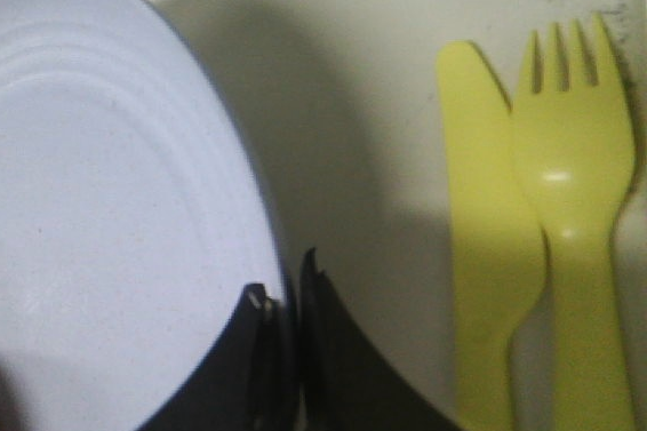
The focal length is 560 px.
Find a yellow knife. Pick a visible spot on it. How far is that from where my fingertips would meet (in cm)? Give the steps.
Where the fingertips would meet: pixel (291, 324), depth ≈ 11.7 cm
Yellow knife: pixel (487, 240), depth ≈ 13.9 cm
Ahead = object depth − fingertip depth = 13.9 − 11.7 = 2.2 cm
Right of the fingertips ≈ 4.9 cm
Down from the fingertips ≈ -1.5 cm
Total distance = √(ahead² + right² + down²) = √(2.2² + 4.9² + (-1.5)²) = 5.6 cm
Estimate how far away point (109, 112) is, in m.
0.172
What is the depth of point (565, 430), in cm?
11.9
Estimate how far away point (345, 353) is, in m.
0.084
